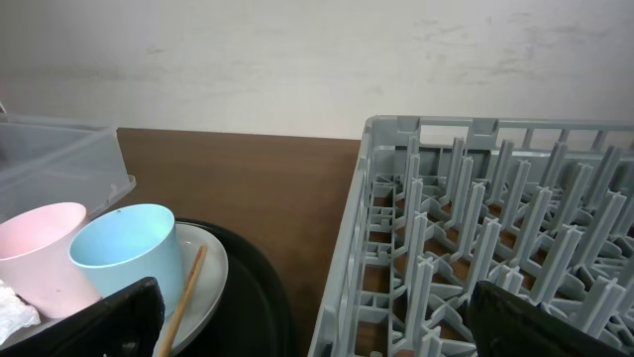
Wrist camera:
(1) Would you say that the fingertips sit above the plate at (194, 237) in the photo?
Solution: no
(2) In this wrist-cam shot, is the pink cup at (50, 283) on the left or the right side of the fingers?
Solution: left
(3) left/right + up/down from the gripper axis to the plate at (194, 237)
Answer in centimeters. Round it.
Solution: left by 14cm, down by 14cm
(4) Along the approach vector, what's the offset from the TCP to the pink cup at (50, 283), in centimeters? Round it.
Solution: 12cm
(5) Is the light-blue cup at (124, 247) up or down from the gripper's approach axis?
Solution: down
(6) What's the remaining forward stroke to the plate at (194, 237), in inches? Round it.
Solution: 9in
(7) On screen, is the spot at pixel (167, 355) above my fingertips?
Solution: no
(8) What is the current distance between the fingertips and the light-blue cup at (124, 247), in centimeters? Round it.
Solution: 25cm
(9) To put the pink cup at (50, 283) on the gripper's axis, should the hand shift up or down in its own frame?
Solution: down
